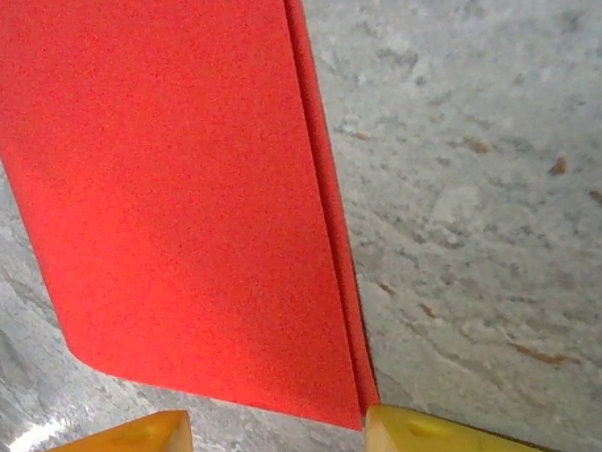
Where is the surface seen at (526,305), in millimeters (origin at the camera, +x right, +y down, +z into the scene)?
(30, 10, 69)

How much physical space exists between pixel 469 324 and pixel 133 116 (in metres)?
0.071

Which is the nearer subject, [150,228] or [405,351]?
[405,351]

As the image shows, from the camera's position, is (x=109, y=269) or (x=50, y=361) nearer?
(x=109, y=269)

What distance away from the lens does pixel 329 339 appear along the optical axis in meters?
0.089

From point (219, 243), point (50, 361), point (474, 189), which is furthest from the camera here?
point (50, 361)

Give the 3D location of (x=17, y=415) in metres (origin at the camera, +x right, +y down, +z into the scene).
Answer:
(-0.131, 0.088, 0.228)

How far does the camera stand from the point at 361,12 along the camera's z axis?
0.067 meters

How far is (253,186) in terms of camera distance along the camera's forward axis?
0.088m

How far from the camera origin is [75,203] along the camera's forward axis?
0.123m

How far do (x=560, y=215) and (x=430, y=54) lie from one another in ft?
0.081

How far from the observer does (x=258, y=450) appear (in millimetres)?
120

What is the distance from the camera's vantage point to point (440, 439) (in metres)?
0.077

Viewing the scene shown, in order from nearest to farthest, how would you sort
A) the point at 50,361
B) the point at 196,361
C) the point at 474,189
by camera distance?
the point at 474,189
the point at 196,361
the point at 50,361

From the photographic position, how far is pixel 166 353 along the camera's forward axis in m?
0.125

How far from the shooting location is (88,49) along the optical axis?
10.0cm

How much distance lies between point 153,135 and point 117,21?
0.069 ft

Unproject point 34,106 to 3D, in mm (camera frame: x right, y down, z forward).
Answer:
(-62, -28, 117)

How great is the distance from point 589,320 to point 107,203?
96mm

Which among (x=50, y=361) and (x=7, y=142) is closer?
(x=7, y=142)

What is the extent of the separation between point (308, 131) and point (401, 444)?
0.158 ft

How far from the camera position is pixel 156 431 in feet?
0.258
